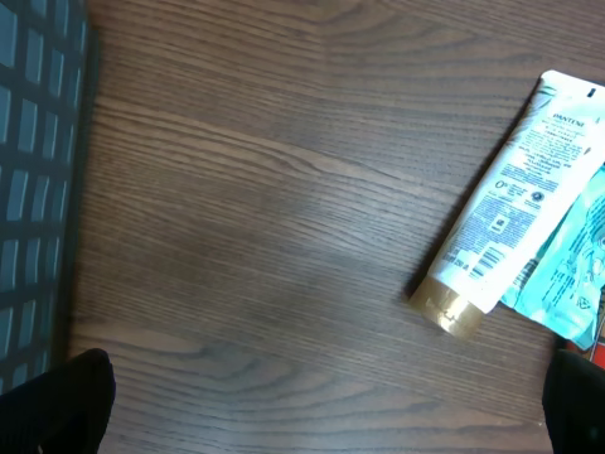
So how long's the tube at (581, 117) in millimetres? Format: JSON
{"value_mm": 209}
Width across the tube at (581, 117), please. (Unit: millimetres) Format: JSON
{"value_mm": 60}
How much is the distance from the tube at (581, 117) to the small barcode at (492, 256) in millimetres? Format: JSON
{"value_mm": 121}
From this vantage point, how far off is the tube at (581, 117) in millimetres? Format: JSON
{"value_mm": 287}
